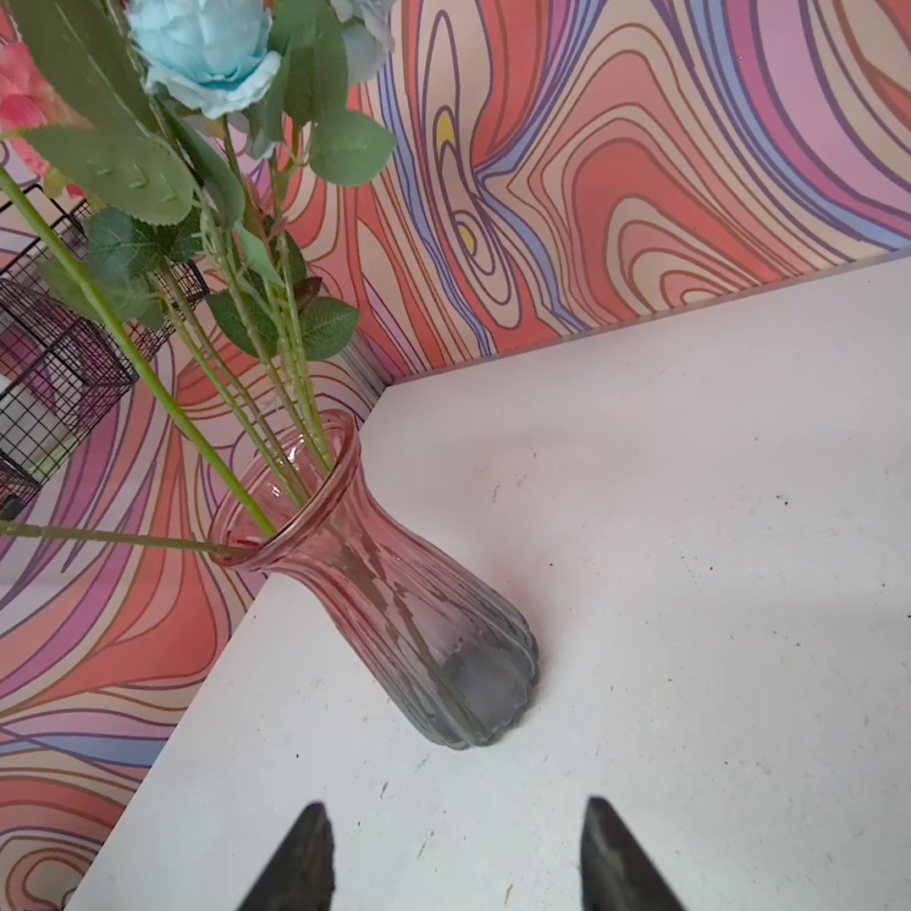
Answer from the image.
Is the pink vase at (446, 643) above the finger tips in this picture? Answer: yes
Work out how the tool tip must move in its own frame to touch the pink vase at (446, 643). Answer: right by 0.5cm, then down by 13.1cm, then forward by 20.3cm
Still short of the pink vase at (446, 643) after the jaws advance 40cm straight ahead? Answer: no
